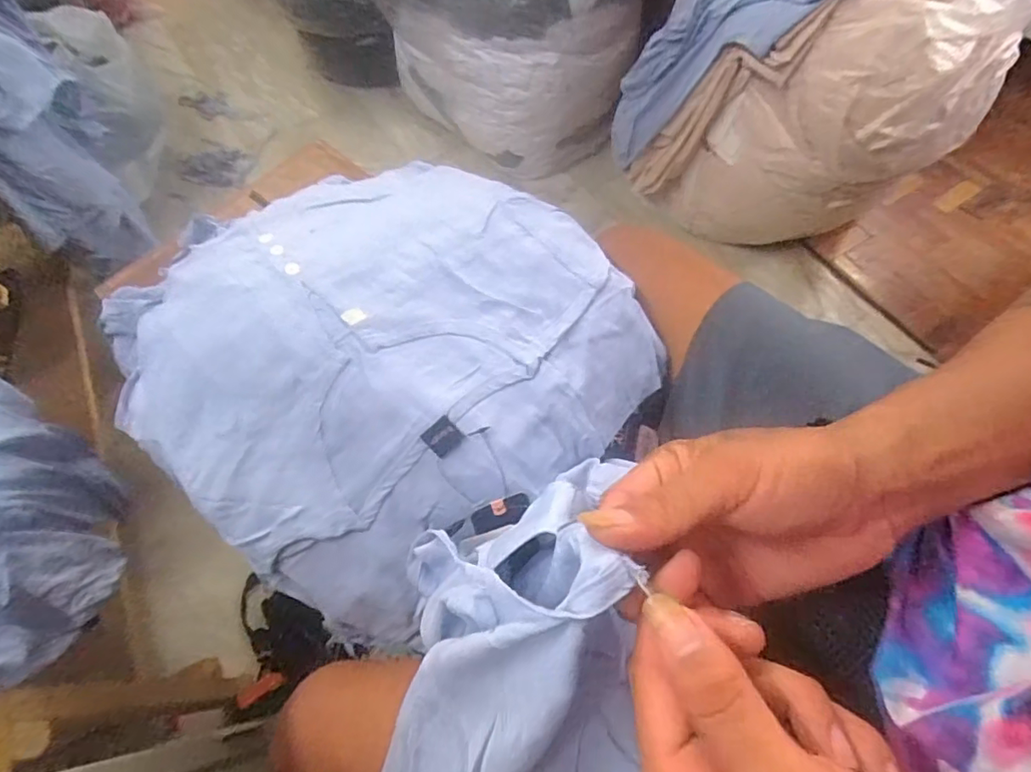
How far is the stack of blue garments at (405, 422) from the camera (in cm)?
48.3
